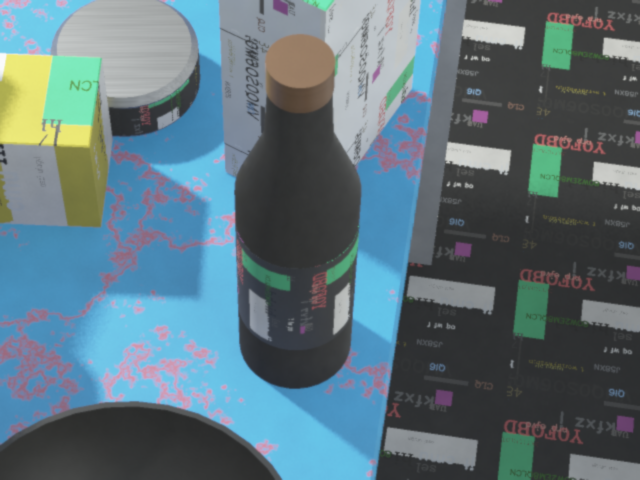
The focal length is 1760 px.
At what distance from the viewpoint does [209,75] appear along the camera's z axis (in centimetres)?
104.1

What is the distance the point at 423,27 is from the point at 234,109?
0.171 m

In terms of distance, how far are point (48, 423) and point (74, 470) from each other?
0.097 feet

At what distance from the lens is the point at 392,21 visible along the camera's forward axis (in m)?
0.944

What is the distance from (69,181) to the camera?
0.942 metres

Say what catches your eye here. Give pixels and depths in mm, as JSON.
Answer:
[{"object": "bottle", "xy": [297, 225], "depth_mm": 804}]

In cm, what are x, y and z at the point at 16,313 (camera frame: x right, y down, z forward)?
(-16.3, 4.0, 94.5)

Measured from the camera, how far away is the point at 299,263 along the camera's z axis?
32.44 inches

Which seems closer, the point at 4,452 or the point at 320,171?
the point at 320,171

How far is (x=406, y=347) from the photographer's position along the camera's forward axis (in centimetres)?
201.1

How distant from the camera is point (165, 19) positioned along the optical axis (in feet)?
3.343

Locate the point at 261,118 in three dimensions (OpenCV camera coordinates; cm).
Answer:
(-3.1, -6.5, 94.0)

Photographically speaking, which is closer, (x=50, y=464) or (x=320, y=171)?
(x=320, y=171)

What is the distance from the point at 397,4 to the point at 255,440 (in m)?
0.243

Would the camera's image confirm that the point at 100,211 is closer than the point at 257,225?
No

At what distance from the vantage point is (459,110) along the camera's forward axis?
7.243 ft

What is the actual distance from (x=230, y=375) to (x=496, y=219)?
1.220 meters

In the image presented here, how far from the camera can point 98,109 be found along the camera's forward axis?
37.20 inches
